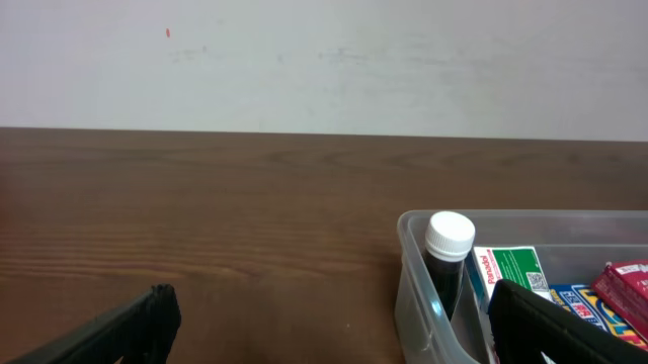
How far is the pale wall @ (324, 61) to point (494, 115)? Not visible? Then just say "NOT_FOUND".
approx 13.1 inches
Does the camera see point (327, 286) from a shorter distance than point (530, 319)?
No
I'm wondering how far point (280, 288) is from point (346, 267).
It comes to 2.8 inches.
